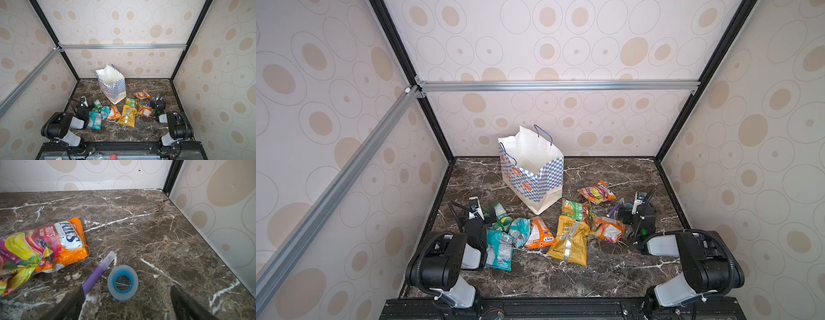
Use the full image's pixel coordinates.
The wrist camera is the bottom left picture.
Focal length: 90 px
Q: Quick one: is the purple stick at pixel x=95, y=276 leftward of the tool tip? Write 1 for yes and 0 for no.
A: 1
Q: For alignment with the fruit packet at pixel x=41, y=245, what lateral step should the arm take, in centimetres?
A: I'd say 13.1 centimetres to the left.
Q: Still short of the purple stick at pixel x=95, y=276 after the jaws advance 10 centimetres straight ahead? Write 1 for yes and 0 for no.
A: 0
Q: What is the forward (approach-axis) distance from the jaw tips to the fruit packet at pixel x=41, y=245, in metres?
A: Looks like 0.053 metres.
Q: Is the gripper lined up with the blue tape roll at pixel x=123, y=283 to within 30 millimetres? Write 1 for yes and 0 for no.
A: 0
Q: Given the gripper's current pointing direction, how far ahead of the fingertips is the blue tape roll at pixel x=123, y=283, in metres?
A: 0.046 metres from the fingertips.
